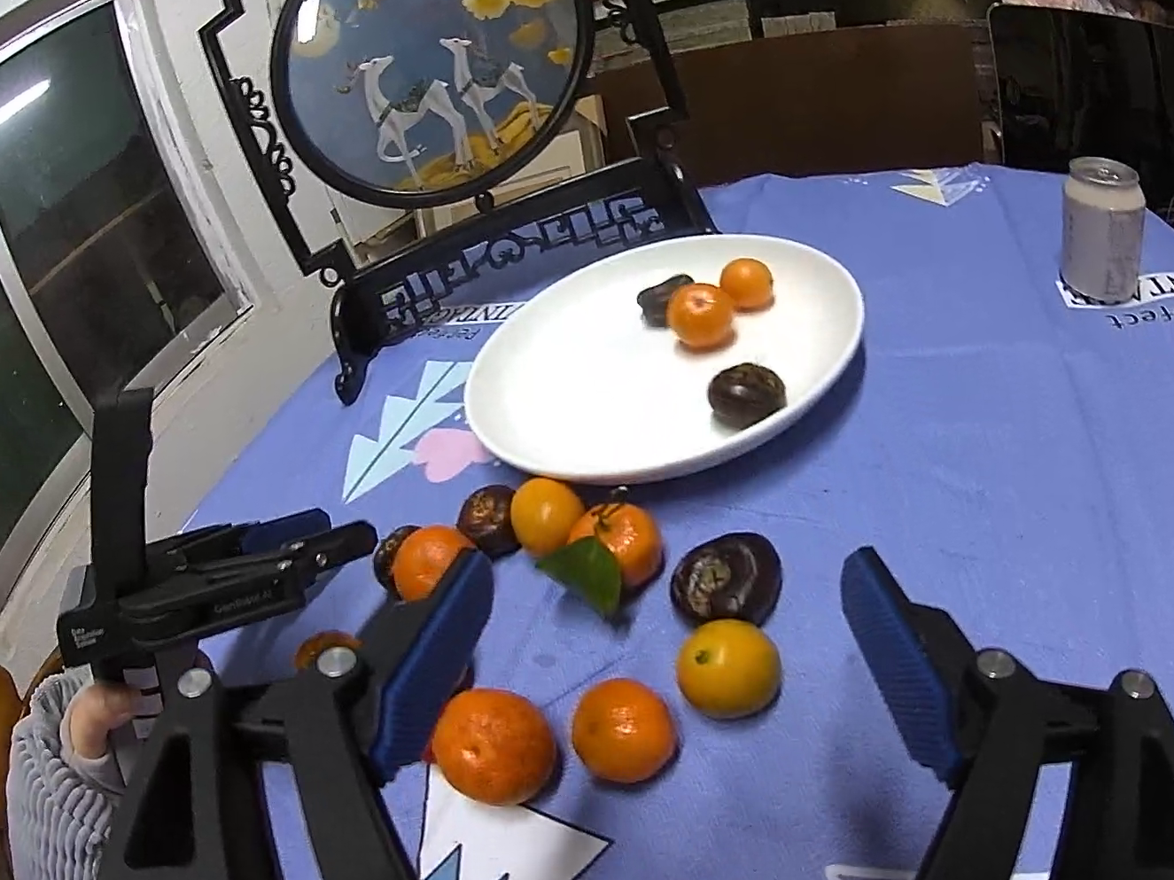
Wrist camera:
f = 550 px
Operator: Should the photographer's focus distance for the leaf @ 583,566 be set nearer or farther compared with that for the framed round deer painting?
Robot: nearer
Operator: If the robot must leave behind whichever item appears nearer the top of the photo, which of the framed round deer painting or the large orange @ 494,746 does it take?
Robot: the large orange
Operator: To touch the framed round deer painting, would the camera have to travel farther than the leaf is from it?
Robot: yes
Operator: If the photo were a map with north at the top, would the leaf be south of the large orange @ 494,746?
Robot: no
